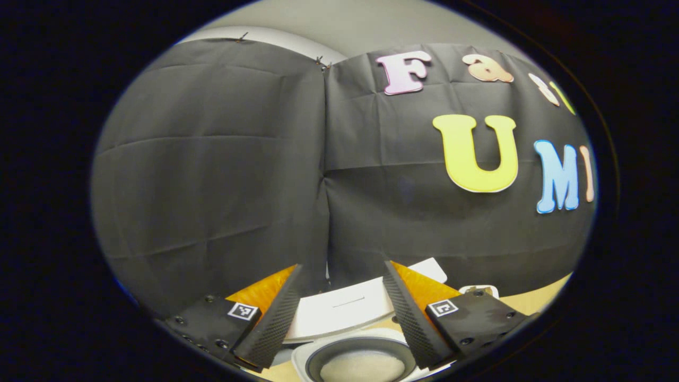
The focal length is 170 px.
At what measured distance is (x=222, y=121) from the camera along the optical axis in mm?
415

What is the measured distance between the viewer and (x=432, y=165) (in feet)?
1.680

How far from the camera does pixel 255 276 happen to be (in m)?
0.497

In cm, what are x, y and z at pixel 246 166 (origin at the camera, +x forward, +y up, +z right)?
(50.3, 9.9, -32.4)

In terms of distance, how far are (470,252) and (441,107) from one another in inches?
23.80

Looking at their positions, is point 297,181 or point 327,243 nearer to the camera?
point 297,181

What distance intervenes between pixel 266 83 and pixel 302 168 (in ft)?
1.539

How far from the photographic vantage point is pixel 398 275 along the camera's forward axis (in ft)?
0.384

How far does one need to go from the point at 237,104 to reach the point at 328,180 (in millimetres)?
537

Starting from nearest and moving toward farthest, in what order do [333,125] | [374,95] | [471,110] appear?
[471,110] < [374,95] < [333,125]

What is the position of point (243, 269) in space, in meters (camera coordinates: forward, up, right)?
(0.468, -0.311, -0.348)

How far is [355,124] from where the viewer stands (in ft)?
2.254

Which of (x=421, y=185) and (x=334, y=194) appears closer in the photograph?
(x=421, y=185)

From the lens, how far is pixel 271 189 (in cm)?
57.5

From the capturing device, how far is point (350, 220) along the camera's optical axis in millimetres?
688

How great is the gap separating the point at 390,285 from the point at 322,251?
2.217 feet

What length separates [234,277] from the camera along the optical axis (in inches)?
17.13

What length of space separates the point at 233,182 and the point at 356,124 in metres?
0.557

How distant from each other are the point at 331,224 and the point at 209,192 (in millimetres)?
525

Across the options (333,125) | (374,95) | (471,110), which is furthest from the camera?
(333,125)

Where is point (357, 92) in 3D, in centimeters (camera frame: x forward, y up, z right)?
(67.5, 54.7, 7.4)

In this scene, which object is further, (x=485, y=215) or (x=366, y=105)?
(x=366, y=105)

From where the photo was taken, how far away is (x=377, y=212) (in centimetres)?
62.7
